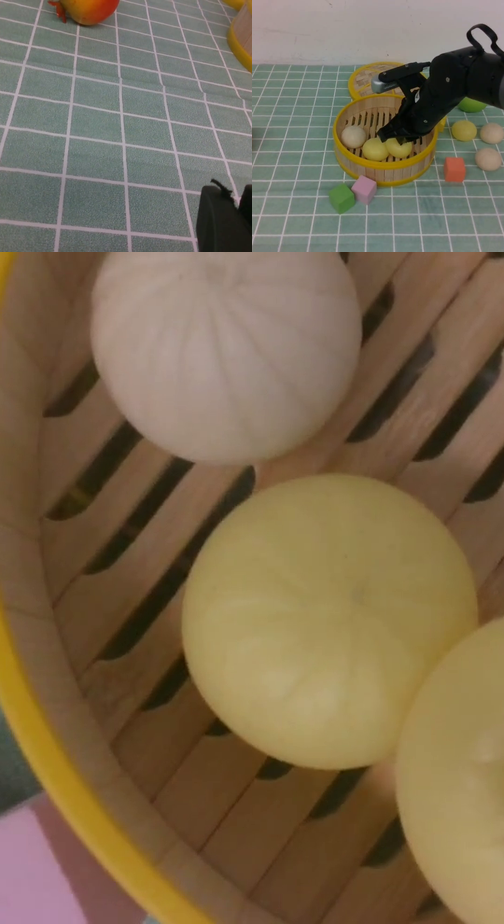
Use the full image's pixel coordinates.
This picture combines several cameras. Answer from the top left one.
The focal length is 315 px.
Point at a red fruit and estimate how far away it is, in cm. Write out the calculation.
Position in the image: (89, 11)
Edges: (56, 12), (113, 12)
Size in pixels = 113 - 56 = 57 px
True size ≈ 6.7 cm
Depth = focal length · true size / size in pixels = 315 · 6.7 / 57 = 37.0 cm
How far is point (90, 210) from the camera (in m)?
0.216
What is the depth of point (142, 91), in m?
0.326
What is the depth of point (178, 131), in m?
0.299
